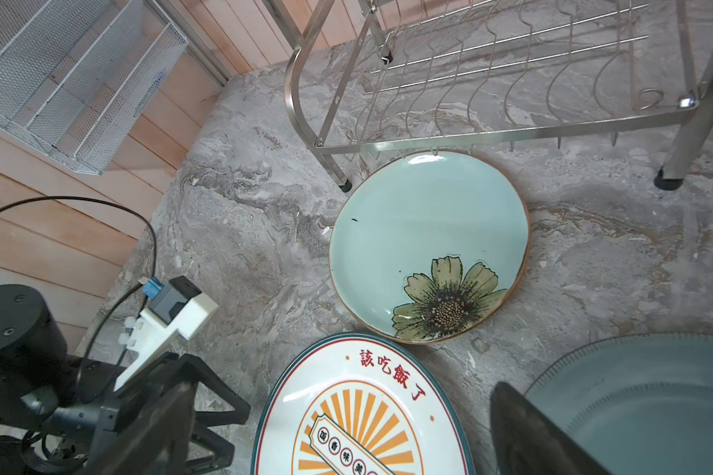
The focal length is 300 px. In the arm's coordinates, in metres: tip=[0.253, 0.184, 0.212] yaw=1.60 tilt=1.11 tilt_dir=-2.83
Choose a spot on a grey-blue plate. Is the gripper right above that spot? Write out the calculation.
Grey-blue plate: pixel (677, 406)
Going straight down, the gripper lands at: (468, 426)
Gap right in the image ~ 0.126 m
Gap up in the image ~ 0.009 m
Image right, in the arm's axes = (cos(yaw), sin(yaw)) = (cos(1.60), sin(1.60)) = (-0.029, 1.000)
Image up, in the arm's axes = (-sin(yaw), cos(yaw)) = (-1.000, -0.029)
Move = gap right * image right + gap up * image up = 0.126 * (-0.029, 1.000) + 0.009 * (-1.000, -0.029) = (-0.013, 0.126) m
New position = tip + move = (0.253, 0.184) + (-0.013, 0.126) = (0.240, 0.310) m
Distance to move = sqrt((-0.013)**2 + 0.126**2) = 0.127 m
Lined up (within 0.02 m)? 0.127 >= 0.02, so no
